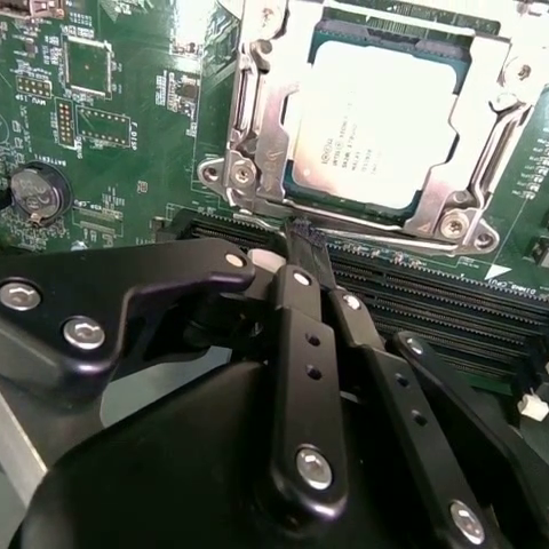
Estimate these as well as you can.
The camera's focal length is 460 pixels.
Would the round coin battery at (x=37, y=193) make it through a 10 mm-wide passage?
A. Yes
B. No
B.

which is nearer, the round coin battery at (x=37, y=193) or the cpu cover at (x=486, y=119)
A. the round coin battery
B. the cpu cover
B.

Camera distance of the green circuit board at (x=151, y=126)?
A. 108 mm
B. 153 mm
B.

